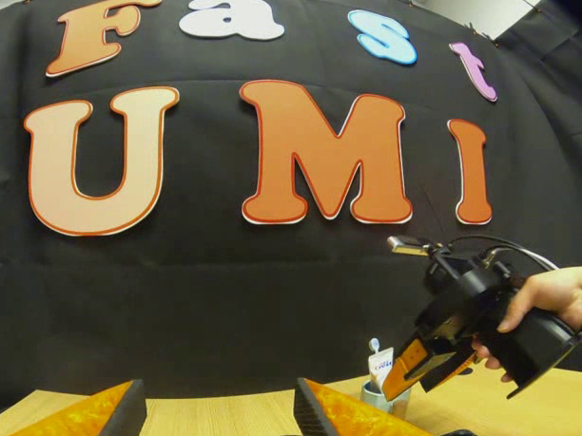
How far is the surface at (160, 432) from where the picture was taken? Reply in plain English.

Relative to the camera, the surface at (160, 432) sits at a depth of 13.8 in.

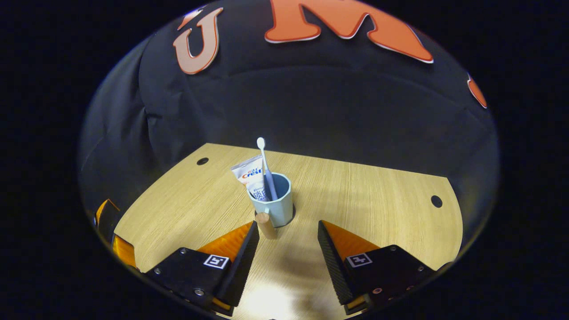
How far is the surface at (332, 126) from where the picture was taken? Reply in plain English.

Relative to the camera, the surface at (332, 126) sits at a depth of 12.1 in.

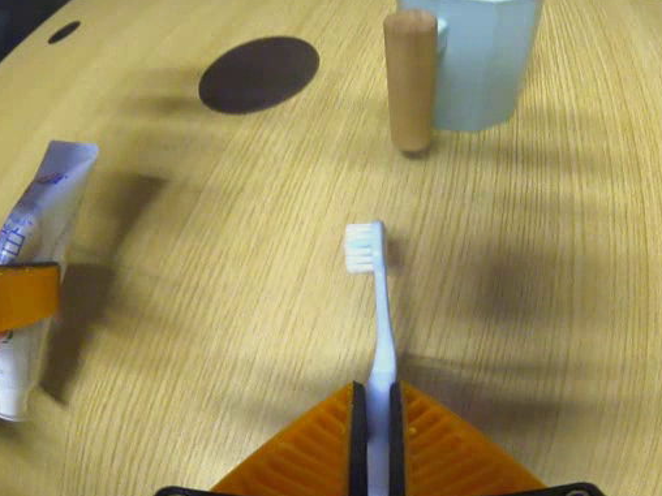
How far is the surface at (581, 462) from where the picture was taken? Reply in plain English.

Relative to the camera, the surface at (581, 462) sits at a depth of 6.0 in.

